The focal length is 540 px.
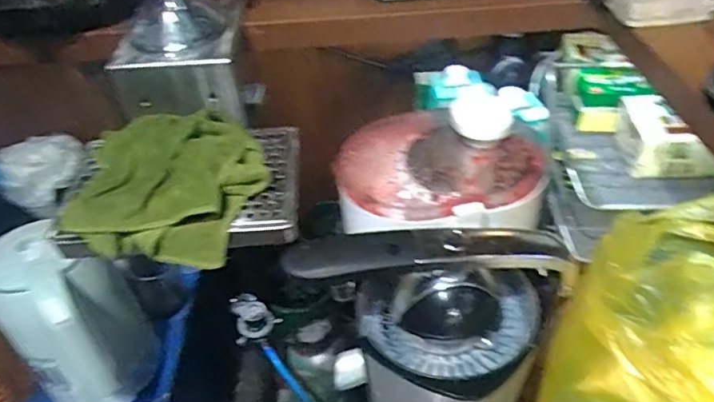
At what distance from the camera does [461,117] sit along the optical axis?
753 mm

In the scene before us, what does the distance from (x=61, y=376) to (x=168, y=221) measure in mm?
401

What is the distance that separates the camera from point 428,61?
2.963 ft

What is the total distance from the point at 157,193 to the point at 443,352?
30.9 cm

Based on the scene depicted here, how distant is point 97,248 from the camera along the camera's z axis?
0.53m

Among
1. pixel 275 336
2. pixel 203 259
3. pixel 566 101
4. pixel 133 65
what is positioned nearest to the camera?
pixel 203 259

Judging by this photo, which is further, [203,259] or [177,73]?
[177,73]

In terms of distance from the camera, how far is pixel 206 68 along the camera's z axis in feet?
2.02

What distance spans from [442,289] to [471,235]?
0.05 meters

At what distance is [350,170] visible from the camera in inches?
24.33

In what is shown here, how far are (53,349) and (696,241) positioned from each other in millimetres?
823

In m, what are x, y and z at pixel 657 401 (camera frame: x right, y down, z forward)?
(0.249, 0.166, 0.433)

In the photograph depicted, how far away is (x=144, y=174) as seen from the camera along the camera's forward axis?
54.9cm

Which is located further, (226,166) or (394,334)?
(226,166)

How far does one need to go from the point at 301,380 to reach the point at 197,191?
0.58m

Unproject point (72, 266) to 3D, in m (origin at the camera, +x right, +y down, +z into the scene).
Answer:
(-0.349, 0.081, 0.682)

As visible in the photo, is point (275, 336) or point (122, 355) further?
point (275, 336)

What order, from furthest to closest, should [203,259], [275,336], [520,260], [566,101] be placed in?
[275,336] > [566,101] > [203,259] > [520,260]

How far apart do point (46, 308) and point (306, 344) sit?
1.405 ft

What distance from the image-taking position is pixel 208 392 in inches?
40.39

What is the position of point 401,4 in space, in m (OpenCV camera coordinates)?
(0.056, -0.244, 0.678)

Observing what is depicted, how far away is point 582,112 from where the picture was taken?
0.73 meters

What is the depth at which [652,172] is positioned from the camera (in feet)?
2.09
